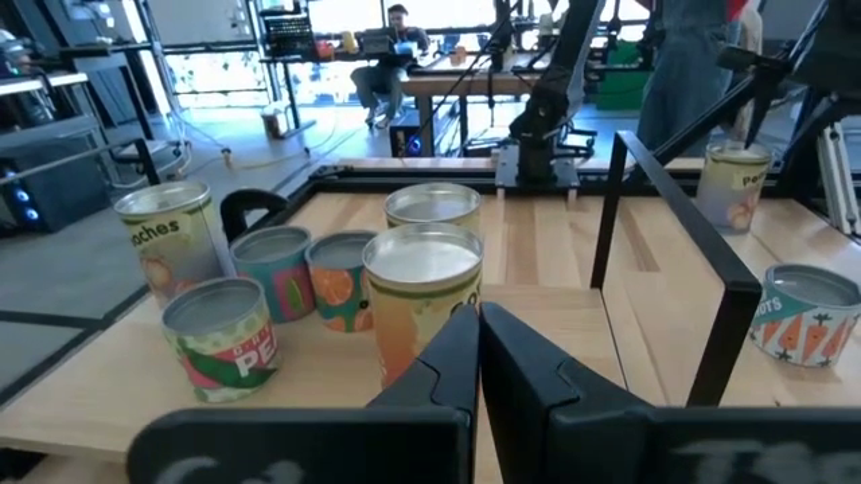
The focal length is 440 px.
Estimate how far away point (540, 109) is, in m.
0.630
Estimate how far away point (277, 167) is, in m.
3.322
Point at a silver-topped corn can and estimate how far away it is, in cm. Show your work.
Position in the image: (428, 202)
Edge pixels: (385, 201), (477, 210)
Span in pixels = √((477 - 385)² + (210 - 201)²) = 92 px
True span ≈ 6.6 cm
Distance from the camera = focal length · true span / span in pixels = 440 · 6.6 / 92 = 31.6 cm
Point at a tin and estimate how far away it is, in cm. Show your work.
Position in the image: (423, 256)
Edge pixels: (373, 309), (479, 293)
Span in pixels = √((479 - 373)² + (309 - 293)²) = 107 px
True span ≈ 5.7 cm
Distance from the camera = focal length · true span / span in pixels = 440 · 5.7 / 107 = 23.4 cm
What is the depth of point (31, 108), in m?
2.699
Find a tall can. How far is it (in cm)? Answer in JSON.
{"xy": [168, 214], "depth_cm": 32.2}
